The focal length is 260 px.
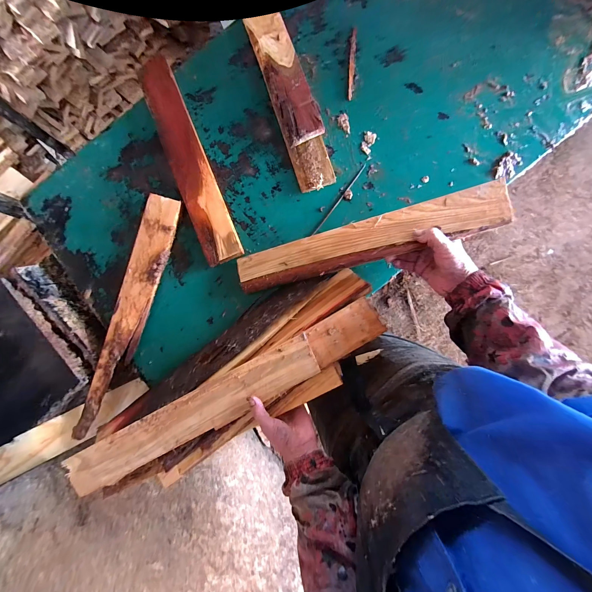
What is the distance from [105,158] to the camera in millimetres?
571

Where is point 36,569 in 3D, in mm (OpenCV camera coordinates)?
(-402, 423, 396)

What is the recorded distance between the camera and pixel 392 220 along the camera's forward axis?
0.427 metres

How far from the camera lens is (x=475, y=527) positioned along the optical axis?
0.584 ft

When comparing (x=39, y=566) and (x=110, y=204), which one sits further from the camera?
(x=110, y=204)

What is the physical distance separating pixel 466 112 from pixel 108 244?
2.604 ft

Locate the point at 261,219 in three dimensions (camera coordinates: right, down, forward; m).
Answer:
(-0.071, -0.157, 0.527)

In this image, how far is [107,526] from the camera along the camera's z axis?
0.506 m

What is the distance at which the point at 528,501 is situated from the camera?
0.175m

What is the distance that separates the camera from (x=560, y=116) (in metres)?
0.511

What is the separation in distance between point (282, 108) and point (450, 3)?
0.444 m

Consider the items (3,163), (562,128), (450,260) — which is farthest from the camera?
(3,163)

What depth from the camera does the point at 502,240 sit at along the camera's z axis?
1361mm

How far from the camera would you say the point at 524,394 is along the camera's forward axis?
22.3 centimetres

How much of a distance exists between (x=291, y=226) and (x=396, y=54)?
0.421m

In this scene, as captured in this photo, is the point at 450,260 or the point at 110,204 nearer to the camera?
the point at 450,260

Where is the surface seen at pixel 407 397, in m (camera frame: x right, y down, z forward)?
(0.194, 0.176, 0.444)

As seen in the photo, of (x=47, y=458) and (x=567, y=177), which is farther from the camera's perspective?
(x=567, y=177)

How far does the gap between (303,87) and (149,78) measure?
33.4 centimetres

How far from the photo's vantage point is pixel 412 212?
42.2cm

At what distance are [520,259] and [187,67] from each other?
163.8cm

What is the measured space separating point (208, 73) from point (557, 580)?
850mm

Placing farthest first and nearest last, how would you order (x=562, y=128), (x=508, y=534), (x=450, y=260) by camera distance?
1. (x=562, y=128)
2. (x=450, y=260)
3. (x=508, y=534)
